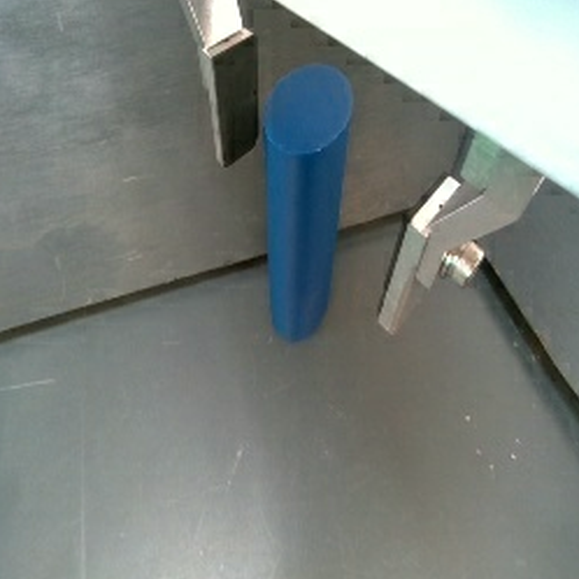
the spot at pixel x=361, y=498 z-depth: 17.5 cm
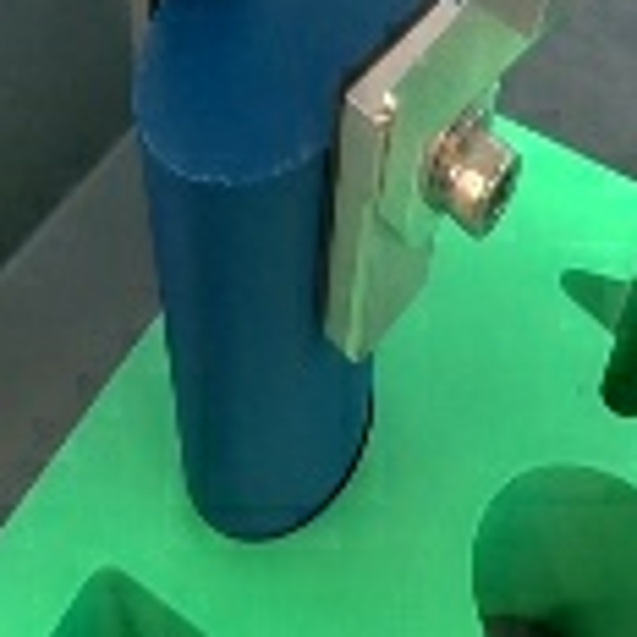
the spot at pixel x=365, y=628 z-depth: 16.9 cm
